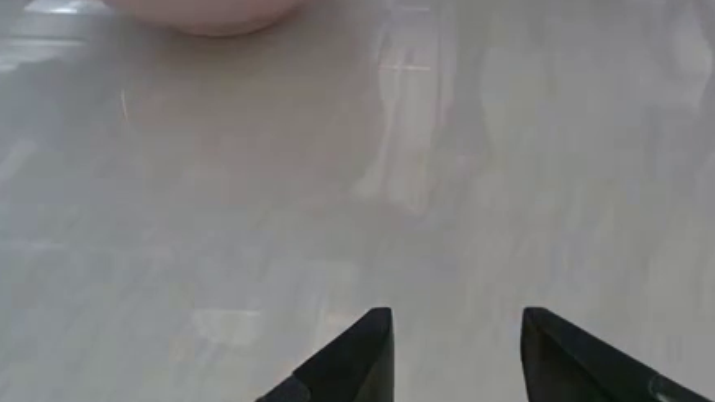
Prompt: distance the surface at (197, 321) and the surface at (519, 44)
No need to be exact. Spell it out.
Response: Nine inches.

Prompt: Please report the distance between the lens and the surface at (589, 51). No need to be exact. Spell it out.
Response: Twelve inches.

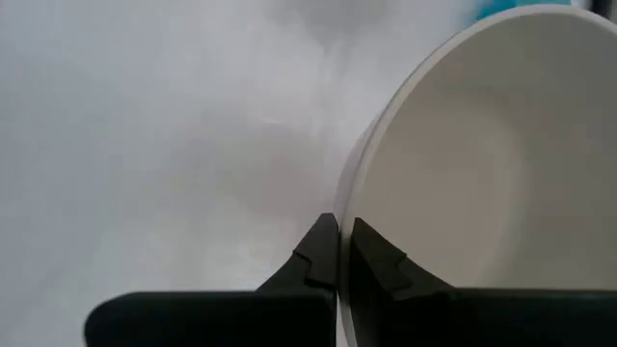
Prompt: distance the surface at (4, 146) and the surface at (489, 178)
No need to be exact. Spell it out.
Response: Fourteen inches.

Prompt: Please report the distance between the lens and the surface at (489, 178). No need to be exact. Spell it out.
Response: Six inches.

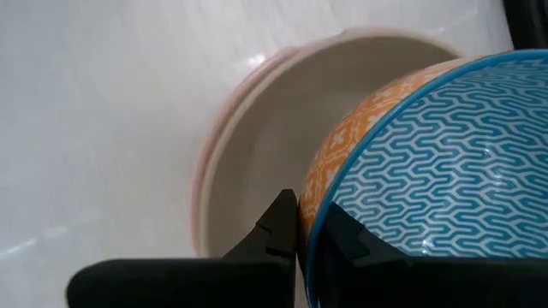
Prompt: distance the surface at (413, 22) and the surface at (58, 103)
No need to be exact. Spell it out.
Response: Twelve inches.

Prompt: Please report the distance between the lens and the surface at (134, 192). No need to be exact. Spell it out.
Response: Nine inches.

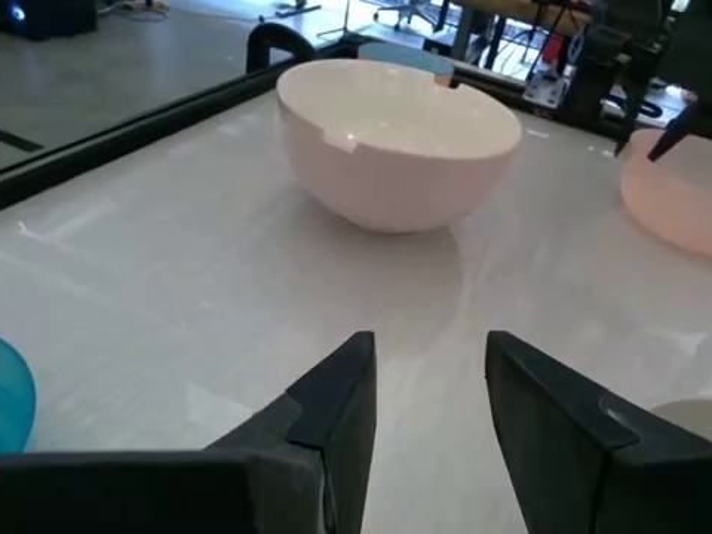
Prompt: distance the surface at (276, 229) and the surface at (597, 82)
No need to be exact. Spell it out.
Response: Twenty inches.

Prompt: Please report the distance between the lens and the surface at (276, 40). No need to be exact. Spell it out.
Response: Twenty-five inches.

